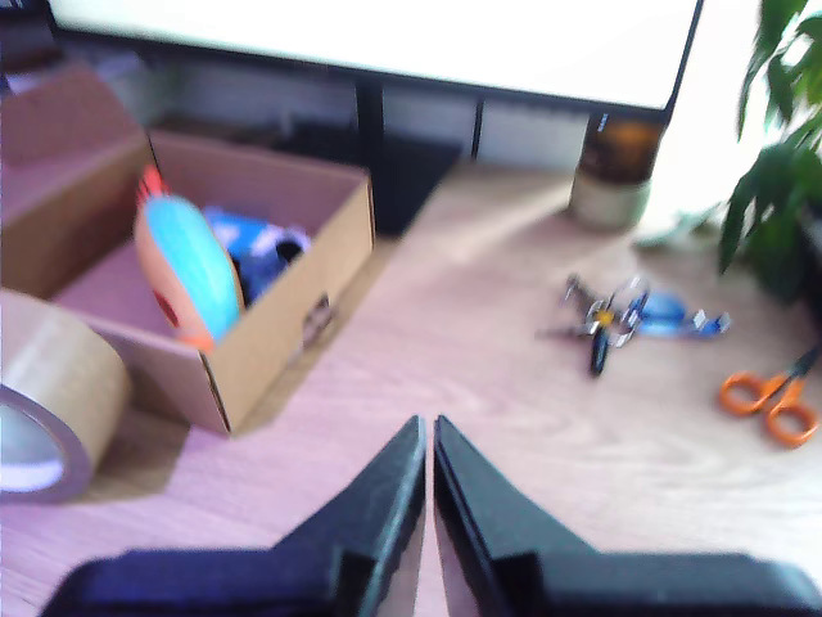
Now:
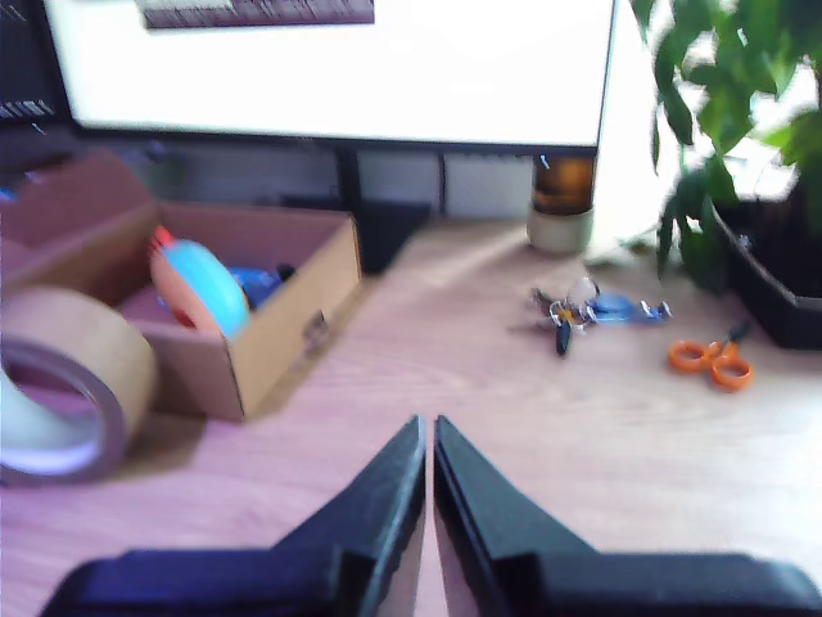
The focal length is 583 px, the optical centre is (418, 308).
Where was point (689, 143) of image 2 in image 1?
[787, 115]
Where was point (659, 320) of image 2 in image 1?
[714, 337]
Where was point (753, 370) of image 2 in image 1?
[818, 422]
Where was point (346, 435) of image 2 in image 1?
[341, 465]
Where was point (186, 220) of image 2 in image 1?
[180, 158]
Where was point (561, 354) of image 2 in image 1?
[595, 374]
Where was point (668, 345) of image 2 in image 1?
[721, 375]
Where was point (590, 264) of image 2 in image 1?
[640, 244]
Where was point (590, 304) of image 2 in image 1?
[636, 306]
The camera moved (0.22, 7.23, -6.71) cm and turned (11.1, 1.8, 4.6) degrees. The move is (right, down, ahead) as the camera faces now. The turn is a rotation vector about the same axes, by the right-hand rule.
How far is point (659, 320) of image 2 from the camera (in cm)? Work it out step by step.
In image 1: (714, 337)
Lens distortion: small
Corrected for the turn = (714, 337) rotated by (-11.1, -1.8, -4.6) degrees = (704, 428)
Shift in y = 428 - 320 = 108 px
Pixels from centre = 428 - 308 = 120 px
Depth = (focal length · move down - pixels from centre · move ahead) / shift = (583 · 7.23 - 120 · (-6.71)) / 108 = (4215.09 - (-805.2)) / 108 = 5020.29 / 108 = 46.5 cm
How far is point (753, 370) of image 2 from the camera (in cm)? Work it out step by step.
In image 1: (818, 422)
Lens distortion: small
Corrected for the turn = (818, 422) rotated by (-11.1, -1.8, -4.6) degrees = (824, 508)
Shift in y = 508 - 370 = 138 px
Pixels from centre = 508 - 308 = 200 px
Depth = (focal length · move down - pixels from centre · move ahead) / shift = (583 · 7.23 - 200 · (-6.71)) / 138 = (4215.09 - (-1342)) / 138 = 5557.09 / 138 = 40.3 cm
